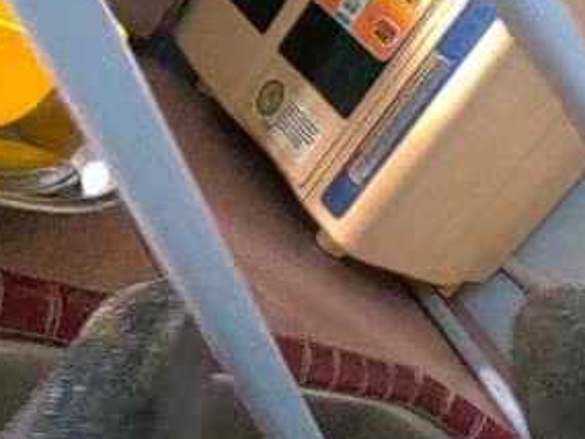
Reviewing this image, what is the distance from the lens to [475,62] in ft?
1.181

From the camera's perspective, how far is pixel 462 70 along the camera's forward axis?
362 mm

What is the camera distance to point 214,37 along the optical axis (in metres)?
0.478

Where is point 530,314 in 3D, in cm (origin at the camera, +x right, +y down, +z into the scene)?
(3.0, 1.2, 10.2)

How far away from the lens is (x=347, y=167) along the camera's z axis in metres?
0.390

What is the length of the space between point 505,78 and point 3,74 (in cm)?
21.6

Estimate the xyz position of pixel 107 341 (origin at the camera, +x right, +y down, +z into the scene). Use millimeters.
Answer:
(-18, 12, 81)

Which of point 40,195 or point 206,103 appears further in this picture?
point 206,103

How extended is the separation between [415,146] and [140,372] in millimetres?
306

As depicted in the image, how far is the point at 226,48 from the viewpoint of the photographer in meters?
0.467

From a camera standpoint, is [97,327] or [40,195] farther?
[40,195]

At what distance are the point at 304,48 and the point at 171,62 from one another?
0.388 ft

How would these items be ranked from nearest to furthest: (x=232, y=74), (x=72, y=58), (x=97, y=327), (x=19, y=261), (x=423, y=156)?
(x=72, y=58) < (x=97, y=327) < (x=19, y=261) < (x=423, y=156) < (x=232, y=74)

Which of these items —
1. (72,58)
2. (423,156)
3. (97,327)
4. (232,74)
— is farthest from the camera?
(232,74)

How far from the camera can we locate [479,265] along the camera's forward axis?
46.4cm

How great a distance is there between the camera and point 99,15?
2.36 inches

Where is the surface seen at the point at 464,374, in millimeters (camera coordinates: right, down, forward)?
(89, 80, 419)

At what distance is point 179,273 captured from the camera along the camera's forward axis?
0.066 meters

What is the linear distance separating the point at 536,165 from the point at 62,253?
252 millimetres

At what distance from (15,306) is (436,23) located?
0.230 meters

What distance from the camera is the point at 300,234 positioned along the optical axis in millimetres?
432

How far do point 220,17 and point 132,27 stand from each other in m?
0.055

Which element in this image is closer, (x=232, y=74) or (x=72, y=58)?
(x=72, y=58)
